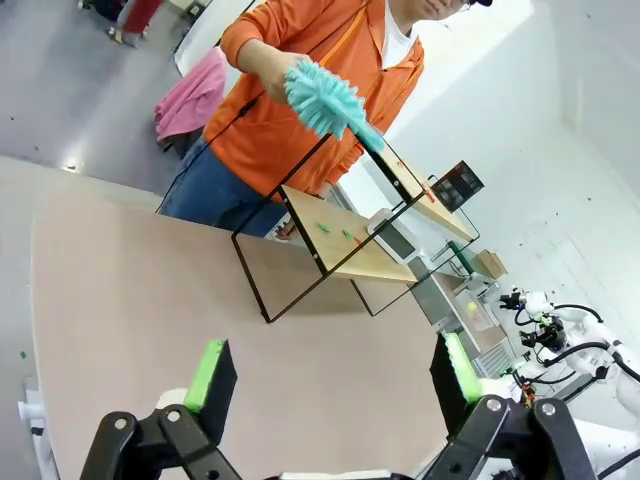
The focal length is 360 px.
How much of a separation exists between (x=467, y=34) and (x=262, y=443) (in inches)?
96.13

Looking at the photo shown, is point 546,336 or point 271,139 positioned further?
point 546,336

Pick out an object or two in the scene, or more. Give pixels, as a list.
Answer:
- shelf [349,250]
- duster [325,100]

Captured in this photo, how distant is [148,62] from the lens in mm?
3043

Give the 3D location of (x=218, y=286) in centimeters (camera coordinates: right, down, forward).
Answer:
(-18.6, 5.2, 60.0)

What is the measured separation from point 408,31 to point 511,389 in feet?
6.497

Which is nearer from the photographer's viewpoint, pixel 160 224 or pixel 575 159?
pixel 160 224

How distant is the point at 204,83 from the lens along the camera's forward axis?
2213 millimetres

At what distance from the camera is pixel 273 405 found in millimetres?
518

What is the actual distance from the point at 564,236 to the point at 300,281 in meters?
3.555

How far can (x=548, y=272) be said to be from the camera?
3343mm

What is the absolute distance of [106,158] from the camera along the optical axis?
187.1 centimetres

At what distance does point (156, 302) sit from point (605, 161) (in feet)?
13.588

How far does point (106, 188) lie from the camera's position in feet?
5.551

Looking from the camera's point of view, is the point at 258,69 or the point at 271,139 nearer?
the point at 258,69

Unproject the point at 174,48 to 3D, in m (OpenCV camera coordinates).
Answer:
(-1.887, -2.570, 3.692)

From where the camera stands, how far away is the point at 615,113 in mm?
2075

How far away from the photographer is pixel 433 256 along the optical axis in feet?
8.146
